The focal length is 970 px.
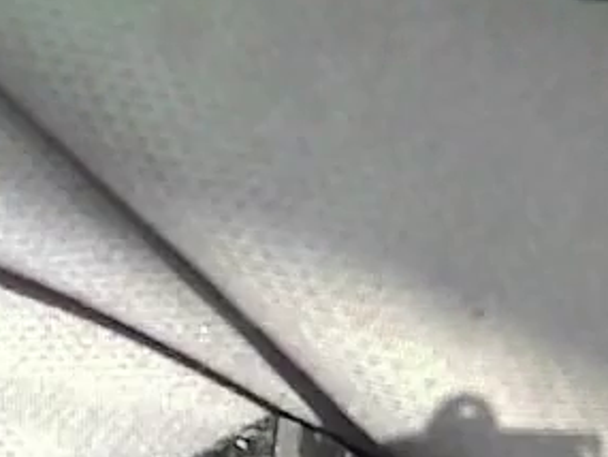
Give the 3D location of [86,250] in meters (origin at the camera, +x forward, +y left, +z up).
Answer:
(0.135, 0.030, -0.003)

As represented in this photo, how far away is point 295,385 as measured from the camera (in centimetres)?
14.1

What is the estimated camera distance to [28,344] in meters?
0.143

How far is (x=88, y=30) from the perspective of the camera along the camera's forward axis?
0.122 m

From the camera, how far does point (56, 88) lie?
0.124 metres

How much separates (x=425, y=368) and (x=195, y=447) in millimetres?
43

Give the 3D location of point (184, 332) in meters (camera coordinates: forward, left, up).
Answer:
(0.138, 0.017, -0.015)

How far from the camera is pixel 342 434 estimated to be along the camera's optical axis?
0.144m

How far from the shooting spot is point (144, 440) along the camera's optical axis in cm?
14.7

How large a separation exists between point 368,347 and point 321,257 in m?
0.013

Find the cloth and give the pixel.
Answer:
(412, 116)

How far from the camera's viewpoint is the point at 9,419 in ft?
0.476

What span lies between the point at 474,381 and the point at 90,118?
0.196 ft

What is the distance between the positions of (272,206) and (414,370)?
0.029 m

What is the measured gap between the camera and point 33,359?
5.64 inches
